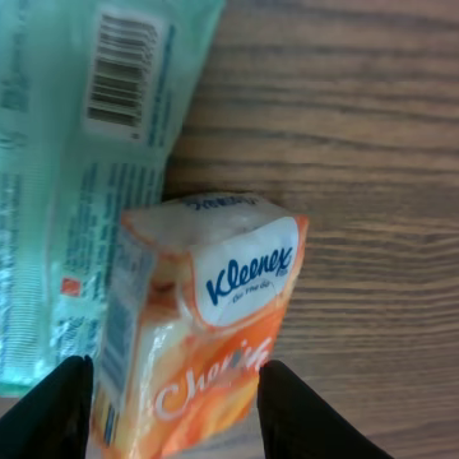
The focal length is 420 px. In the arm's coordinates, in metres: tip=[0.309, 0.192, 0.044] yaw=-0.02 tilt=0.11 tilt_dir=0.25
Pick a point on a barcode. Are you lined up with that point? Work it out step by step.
Barcode: at (121, 78)
Going straight down, the gripper lands at: (176, 367)
Error right in the picture ≈ -0.010 m
Error up in the picture ≈ 0.064 m
Picture right, in the arm's axes = (cos(yaw), sin(yaw)) = (cos(-0.02), sin(-0.02)) = (1.000, -0.020)
Picture up, in the arm's axes = (-sin(yaw), cos(yaw)) = (0.020, 1.000)
Move = error right · picture right + error up · picture up = -0.010 · (1.000, -0.020) + 0.064 · (0.020, 1.000) = (-0.009, 0.064) m
Target = tip + move = (0.309, 0.192) + (-0.009, 0.064) = (0.300, 0.256) m
Distance to move = √((-0.009)² + 0.064²) = 0.065 m
Lined up (within 0.02 m)? 0.065 ≥ 0.02, so no
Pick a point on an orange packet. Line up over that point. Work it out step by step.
Orange packet: at (209, 253)
Going straight down, the gripper lands at: (176, 367)
Error right in the picture ≈ 0.008 m
Error up in the picture ≈ 0.028 m
Picture right, in the arm's axes = (cos(yaw), sin(yaw)) = (cos(-0.02), sin(-0.02)) = (1.000, -0.020)
Picture up, in the arm's axes = (-sin(yaw), cos(yaw)) = (0.020, 1.000)
Move = error right · picture right + error up · picture up = 0.008 · (1.000, -0.020) + 0.028 · (0.020, 1.000) = (0.009, 0.028) m
Target = tip + move = (0.309, 0.192) + (0.009, 0.028) = (0.318, 0.220) m
Distance to move = √(0.009² + 0.028²) = 0.029 m
Lined up before moving (within 0.02 m)? 0.029 ≥ 0.02, so no
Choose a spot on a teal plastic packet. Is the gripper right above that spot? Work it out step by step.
Teal plastic packet: at (31, 89)
Going straight down, the gripper lands at: (176, 367)
Error right in the picture ≈ -0.031 m
Error up in the picture ≈ 0.061 m
Picture right, in the arm's axes = (cos(yaw), sin(yaw)) = (cos(-0.02), sin(-0.02)) = (1.000, -0.020)
Picture up, in the arm's axes = (-sin(yaw), cos(yaw)) = (0.020, 1.000)
Move = error right · picture right + error up · picture up = -0.031 · (1.000, -0.020) + 0.061 · (0.020, 1.000) = (-0.030, 0.062) m
Target = tip + move = (0.309, 0.192) + (-0.030, 0.062) = (0.279, 0.254) m
Distance to move = √((-0.030)² + 0.062²) = 0.069 m
Lined up (within 0.02 m)? 0.069 ≥ 0.02, so no
